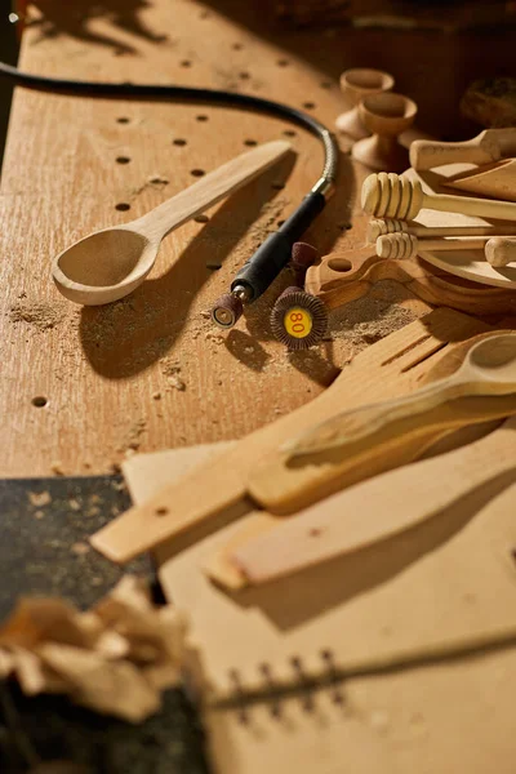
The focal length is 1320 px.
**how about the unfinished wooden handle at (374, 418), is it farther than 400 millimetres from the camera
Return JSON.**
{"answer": true}

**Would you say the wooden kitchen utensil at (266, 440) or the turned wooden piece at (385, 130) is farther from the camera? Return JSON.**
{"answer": "turned wooden piece"}

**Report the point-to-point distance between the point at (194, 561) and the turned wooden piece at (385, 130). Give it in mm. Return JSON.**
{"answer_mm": 471}

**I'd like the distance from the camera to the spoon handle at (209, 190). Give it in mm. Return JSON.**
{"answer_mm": 1011}

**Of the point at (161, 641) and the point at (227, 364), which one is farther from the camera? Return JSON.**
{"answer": "point at (227, 364)"}

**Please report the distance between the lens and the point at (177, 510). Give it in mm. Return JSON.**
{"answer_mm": 771}

